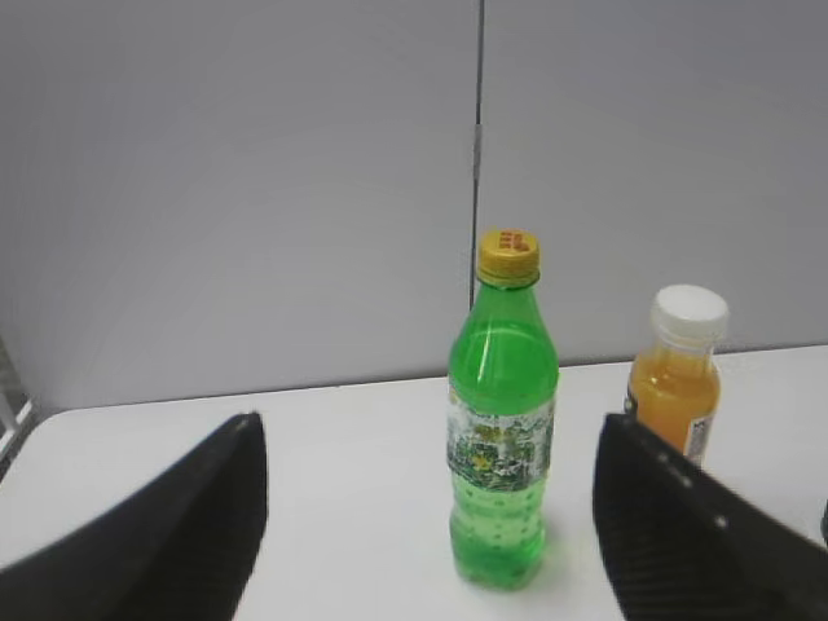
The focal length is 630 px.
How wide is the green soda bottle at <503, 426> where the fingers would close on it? ~5.9 centimeters
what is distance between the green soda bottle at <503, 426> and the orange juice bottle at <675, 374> ~11.6 centimeters
